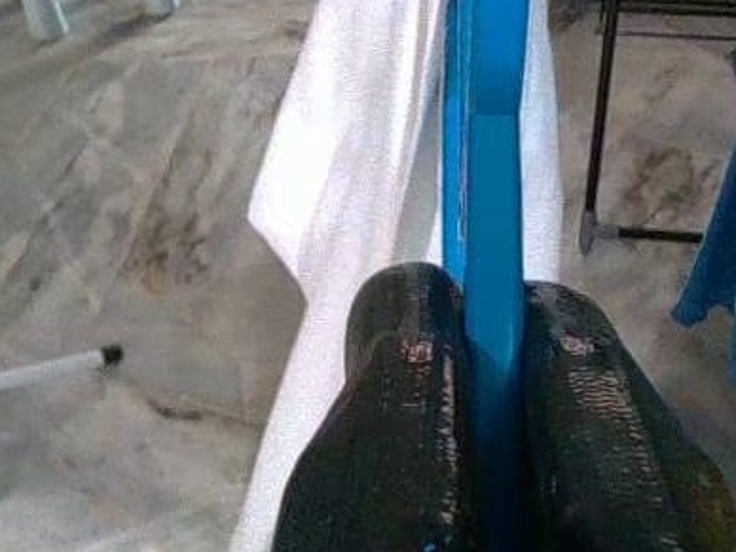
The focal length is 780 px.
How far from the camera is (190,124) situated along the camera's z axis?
1504mm

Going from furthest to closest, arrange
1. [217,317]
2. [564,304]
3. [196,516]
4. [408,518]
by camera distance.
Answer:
[217,317]
[196,516]
[564,304]
[408,518]

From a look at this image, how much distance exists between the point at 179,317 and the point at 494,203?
1095 mm

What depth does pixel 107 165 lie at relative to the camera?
1.423 meters

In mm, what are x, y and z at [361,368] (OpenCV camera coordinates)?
(-1, 9, 75)

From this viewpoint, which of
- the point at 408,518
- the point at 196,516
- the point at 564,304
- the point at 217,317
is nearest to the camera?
the point at 408,518

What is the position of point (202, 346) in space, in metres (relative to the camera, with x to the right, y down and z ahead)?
(-0.231, 0.098, 1.101)

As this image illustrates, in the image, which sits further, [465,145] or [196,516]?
[196,516]

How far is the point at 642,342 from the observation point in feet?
3.447

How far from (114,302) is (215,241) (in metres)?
0.180

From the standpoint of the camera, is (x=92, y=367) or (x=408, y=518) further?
(x=92, y=367)

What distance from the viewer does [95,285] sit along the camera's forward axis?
120.1 cm

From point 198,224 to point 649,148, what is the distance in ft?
2.680

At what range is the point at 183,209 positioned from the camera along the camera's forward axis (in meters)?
1.318

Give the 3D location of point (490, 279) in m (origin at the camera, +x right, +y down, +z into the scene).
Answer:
(0.013, 0.000, 0.083)

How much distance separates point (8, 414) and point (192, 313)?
0.268 metres

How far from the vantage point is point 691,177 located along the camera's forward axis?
1325 millimetres

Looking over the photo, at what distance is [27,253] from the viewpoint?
1.266 meters

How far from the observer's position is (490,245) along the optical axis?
0.279 feet

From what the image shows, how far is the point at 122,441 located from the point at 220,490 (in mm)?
154

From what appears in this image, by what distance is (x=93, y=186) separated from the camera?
1.378 meters

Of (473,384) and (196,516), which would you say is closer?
(473,384)

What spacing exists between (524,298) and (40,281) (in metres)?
1.245
